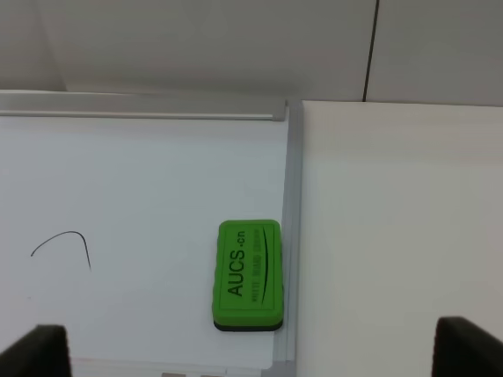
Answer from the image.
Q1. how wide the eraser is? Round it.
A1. 0.06 m.

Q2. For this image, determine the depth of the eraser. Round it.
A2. 0.47 m.

